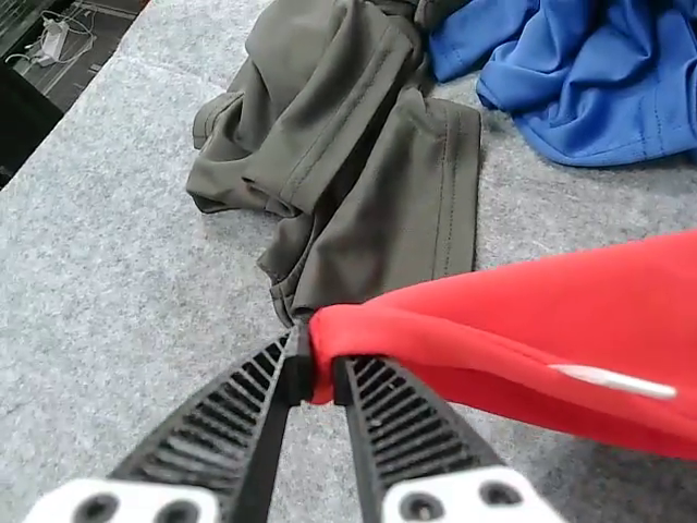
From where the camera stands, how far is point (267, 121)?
0.270 meters

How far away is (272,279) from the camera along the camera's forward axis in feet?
0.760

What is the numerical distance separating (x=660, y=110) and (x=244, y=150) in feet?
0.632

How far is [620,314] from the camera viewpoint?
130 millimetres

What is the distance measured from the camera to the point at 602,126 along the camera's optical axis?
22.2 centimetres

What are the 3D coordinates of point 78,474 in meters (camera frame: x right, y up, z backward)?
(-0.124, -0.105, -0.239)

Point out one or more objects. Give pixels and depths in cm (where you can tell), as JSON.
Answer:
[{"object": "red shirt", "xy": [522, 350]}, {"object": "blue shirt", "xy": [588, 75], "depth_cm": 22.6}, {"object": "olive shirt", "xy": [359, 163], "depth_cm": 24.2}]

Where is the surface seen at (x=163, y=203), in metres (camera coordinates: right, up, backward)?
(-0.105, 0.033, -0.302)

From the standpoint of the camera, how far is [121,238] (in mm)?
300

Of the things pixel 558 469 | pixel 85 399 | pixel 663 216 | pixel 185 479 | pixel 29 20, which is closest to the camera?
pixel 185 479

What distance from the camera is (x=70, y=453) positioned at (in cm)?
24.6

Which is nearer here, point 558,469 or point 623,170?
point 558,469

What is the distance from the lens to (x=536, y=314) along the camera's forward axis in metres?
0.130

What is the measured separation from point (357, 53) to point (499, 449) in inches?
7.64

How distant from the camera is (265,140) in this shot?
0.246 meters

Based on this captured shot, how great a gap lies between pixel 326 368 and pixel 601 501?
0.390ft

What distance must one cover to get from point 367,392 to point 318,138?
16.1cm

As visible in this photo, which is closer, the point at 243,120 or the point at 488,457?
the point at 488,457
